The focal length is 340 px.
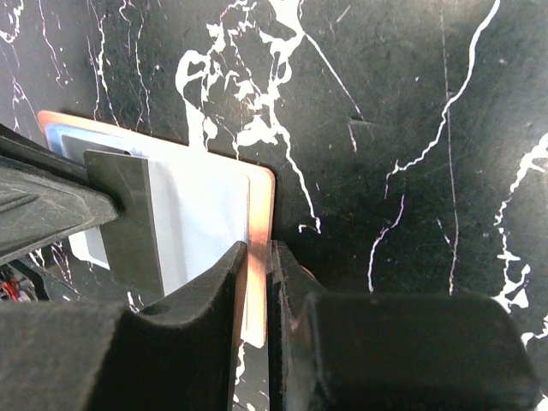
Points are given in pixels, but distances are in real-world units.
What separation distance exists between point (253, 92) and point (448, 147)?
0.232ft

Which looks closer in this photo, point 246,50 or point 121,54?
point 246,50

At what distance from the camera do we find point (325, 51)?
0.11 m

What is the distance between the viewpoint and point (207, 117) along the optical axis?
14.4 cm

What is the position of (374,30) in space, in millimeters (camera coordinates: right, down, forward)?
(30, -53, 99)

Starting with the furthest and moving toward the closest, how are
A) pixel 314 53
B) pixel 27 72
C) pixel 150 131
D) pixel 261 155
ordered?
1. pixel 27 72
2. pixel 150 131
3. pixel 261 155
4. pixel 314 53

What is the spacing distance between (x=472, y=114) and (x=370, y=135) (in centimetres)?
3.0

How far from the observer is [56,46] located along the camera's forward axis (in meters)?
0.17

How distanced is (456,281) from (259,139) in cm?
8.9

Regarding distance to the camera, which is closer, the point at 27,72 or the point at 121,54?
the point at 121,54

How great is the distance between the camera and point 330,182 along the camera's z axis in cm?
12.6

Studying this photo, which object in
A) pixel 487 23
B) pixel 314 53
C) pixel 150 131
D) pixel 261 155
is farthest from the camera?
pixel 150 131

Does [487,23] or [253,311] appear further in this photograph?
[253,311]

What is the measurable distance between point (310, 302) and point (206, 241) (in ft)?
0.43

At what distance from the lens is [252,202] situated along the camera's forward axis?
0.468 ft

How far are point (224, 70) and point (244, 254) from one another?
7.2 centimetres

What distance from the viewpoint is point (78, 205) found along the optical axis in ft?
0.53

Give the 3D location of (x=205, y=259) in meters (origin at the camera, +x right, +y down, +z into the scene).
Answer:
(-0.034, 0.026, 0.169)

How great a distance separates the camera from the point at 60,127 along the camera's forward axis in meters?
0.19

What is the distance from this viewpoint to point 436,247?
116mm

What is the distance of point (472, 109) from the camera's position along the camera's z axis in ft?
0.31

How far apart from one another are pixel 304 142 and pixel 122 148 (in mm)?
100

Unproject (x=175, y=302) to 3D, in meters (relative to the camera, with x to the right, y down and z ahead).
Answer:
(-0.024, 0.022, 0.080)
